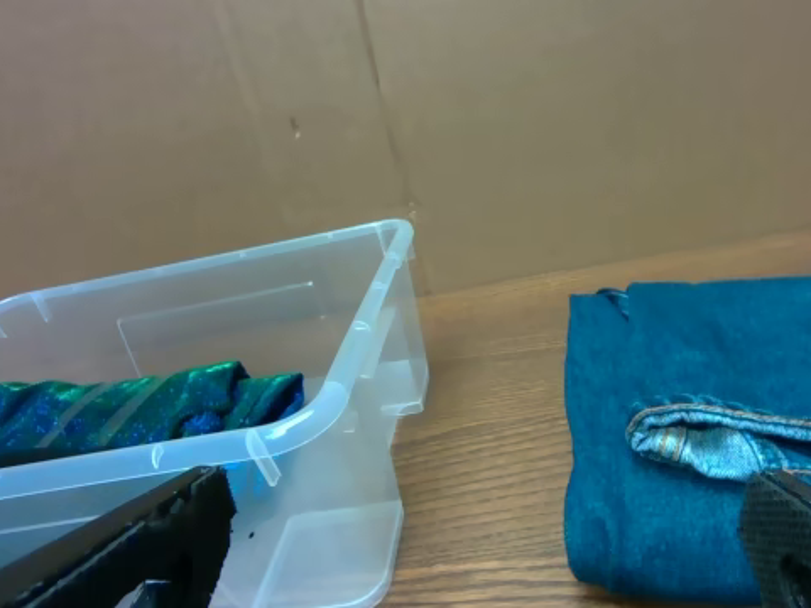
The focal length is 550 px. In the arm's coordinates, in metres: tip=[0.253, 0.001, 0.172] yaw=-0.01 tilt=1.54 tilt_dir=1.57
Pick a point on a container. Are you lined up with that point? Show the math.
Container: at (296, 304)
Where the gripper would land if lowered straight down: below the image
Gap right in the image: about -0.194 m
Gap up in the image: about 0.355 m
Image right, in the arm's axes = (cos(yaw), sin(yaw)) = (cos(-0.01), sin(-0.01)) = (1.000, -0.010)
Image up, in the arm's axes = (-sin(yaw), cos(yaw)) = (0.010, 1.000)
Move = gap right * image right + gap up * image up = -0.194 * (1.000, -0.010) + 0.355 * (0.010, 1.000) = (-0.190, 0.357) m
Target = tip + move = (0.253, 0.001) + (-0.190, 0.357) = (0.063, 0.358) m
Length of the move = sqrt((-0.190)^2 + 0.357^2) = 0.404 m
Lined up (within 0.02 m)? 0.404 >= 0.02, so no
